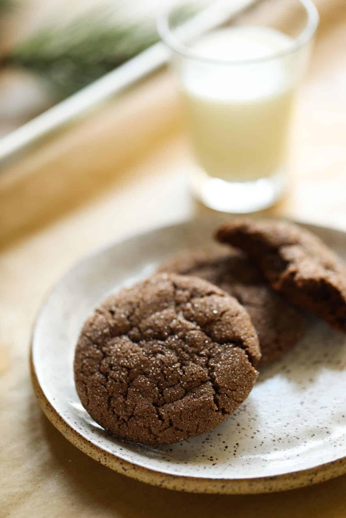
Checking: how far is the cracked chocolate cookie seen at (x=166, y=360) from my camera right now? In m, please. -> Around 0.36m
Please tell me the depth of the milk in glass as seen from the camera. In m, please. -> Around 0.46m
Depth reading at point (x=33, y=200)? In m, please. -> Around 0.52m
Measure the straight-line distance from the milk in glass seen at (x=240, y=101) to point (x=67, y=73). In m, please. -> Around 0.14m
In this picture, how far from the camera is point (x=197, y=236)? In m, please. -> Around 0.45m
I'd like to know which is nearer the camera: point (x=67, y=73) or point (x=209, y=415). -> Point (x=209, y=415)
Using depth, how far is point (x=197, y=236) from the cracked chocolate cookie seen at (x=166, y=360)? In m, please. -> Around 0.10m
